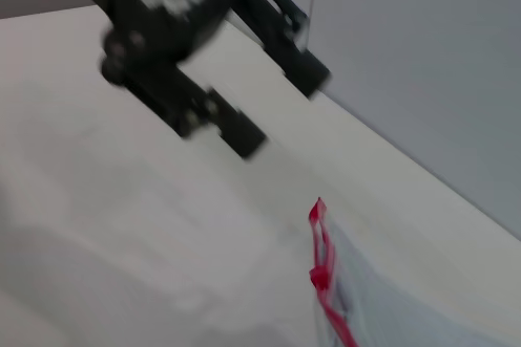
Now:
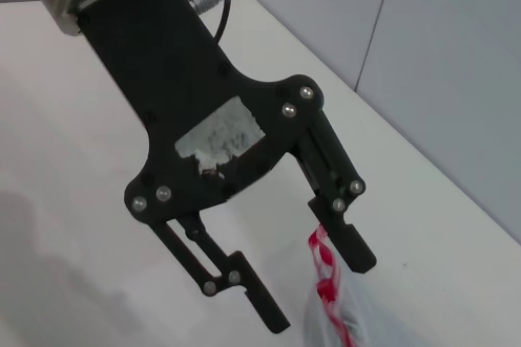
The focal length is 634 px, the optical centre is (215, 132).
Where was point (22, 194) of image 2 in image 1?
out of view
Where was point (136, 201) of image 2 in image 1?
moved
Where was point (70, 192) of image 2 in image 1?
[23, 199]
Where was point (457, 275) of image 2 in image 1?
[410, 235]
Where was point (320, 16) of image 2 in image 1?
hidden
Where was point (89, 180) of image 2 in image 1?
[42, 186]
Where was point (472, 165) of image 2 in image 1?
[416, 130]
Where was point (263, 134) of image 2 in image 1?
moved
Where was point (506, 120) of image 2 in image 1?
[441, 81]
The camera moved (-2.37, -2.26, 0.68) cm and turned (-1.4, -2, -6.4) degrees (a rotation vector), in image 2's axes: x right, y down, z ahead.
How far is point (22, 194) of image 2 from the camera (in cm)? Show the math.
In image 1: out of view, so can't triangulate
Estimated depth ~ 49.0 cm
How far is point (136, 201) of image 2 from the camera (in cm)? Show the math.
In image 1: it moved, so can't triangulate
Estimated depth ~ 25.0 cm
